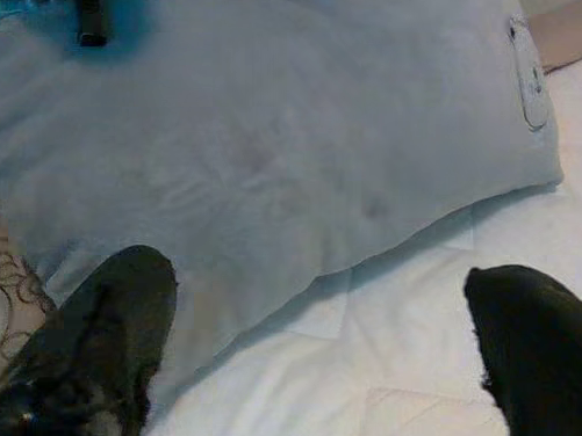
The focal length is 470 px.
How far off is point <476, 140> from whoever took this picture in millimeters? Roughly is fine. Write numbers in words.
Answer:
three hundred seven millimetres
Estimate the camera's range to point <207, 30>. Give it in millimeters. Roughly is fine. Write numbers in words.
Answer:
two hundred thirty millimetres
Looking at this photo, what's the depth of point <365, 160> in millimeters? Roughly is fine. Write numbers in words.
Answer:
two hundred sixty-three millimetres
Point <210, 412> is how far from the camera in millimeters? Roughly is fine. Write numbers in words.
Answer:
two hundred fifty millimetres
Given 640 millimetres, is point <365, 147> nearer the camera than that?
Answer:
yes
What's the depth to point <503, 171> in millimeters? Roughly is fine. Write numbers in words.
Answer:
three hundred thirty-seven millimetres
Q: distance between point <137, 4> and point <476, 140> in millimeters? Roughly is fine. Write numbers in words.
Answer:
two hundred fourteen millimetres
